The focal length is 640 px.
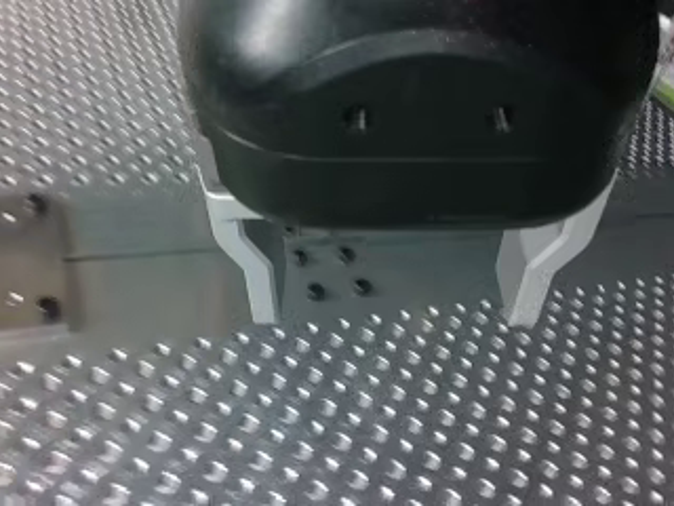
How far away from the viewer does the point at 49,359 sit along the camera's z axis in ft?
0.968

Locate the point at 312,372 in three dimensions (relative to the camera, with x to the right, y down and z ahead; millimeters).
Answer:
(-12, 61, 328)

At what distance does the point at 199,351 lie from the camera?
12.56 inches

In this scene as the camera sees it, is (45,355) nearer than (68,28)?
Yes

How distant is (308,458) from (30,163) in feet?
0.822

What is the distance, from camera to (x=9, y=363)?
28.9 cm

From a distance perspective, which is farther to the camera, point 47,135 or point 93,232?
point 47,135

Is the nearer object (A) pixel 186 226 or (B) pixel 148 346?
(B) pixel 148 346

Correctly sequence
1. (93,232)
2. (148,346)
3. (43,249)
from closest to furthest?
(148,346)
(43,249)
(93,232)

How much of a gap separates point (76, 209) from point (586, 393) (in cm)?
31.1

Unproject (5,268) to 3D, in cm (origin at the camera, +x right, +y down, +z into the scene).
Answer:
(-16.5, 0.8, 32.3)

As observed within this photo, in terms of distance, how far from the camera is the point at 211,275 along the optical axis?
36.1cm

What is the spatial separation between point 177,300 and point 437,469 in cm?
15.8

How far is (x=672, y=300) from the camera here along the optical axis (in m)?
0.456

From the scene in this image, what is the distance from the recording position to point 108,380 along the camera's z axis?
29.4 cm

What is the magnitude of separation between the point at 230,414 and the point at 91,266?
0.378 feet

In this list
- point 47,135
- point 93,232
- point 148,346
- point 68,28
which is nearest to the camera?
point 148,346

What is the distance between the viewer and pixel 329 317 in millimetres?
359

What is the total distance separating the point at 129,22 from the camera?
567 millimetres

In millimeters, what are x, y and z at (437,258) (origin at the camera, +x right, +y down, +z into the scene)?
(67, 4, 424)

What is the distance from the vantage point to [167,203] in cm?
39.7

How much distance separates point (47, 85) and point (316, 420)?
32.0cm

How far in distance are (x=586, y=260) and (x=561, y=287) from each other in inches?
1.92
